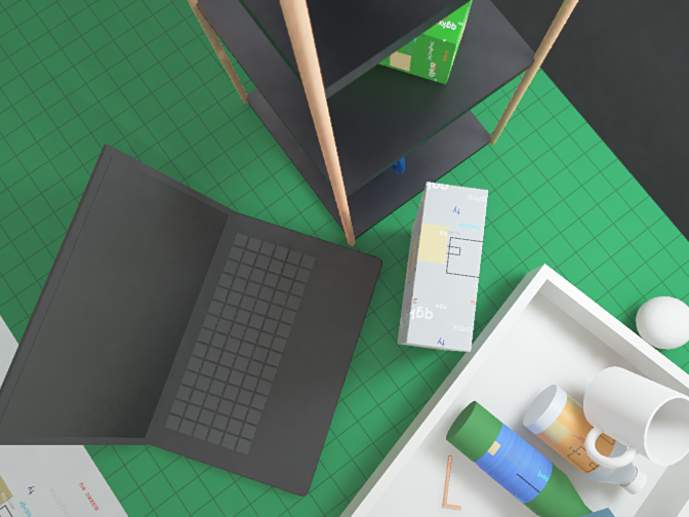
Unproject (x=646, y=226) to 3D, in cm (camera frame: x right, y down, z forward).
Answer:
(41.5, -4.4, 71.2)

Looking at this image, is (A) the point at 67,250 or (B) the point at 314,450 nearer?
(A) the point at 67,250

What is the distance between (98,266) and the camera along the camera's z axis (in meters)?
0.598

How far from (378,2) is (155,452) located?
2.023ft

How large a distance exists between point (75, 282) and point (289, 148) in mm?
318

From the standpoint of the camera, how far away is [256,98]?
76.2cm

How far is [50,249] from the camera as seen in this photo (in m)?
0.756

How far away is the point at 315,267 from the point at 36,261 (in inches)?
14.86

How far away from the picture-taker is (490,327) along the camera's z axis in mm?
665

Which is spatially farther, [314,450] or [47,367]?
[314,450]

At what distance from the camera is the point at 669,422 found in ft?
1.888

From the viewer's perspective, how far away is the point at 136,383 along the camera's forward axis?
26.13 inches

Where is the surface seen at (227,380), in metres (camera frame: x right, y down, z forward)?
(-0.150, 0.156, 0.702)

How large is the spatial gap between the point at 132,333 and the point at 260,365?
0.518ft

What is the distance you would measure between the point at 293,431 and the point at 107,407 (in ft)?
0.718

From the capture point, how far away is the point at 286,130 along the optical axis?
752 millimetres

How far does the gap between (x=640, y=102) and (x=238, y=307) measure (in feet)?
2.365

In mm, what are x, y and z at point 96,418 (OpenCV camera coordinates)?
(-280, 181, 630)

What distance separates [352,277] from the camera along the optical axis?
2.340 ft

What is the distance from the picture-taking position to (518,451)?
0.620 meters
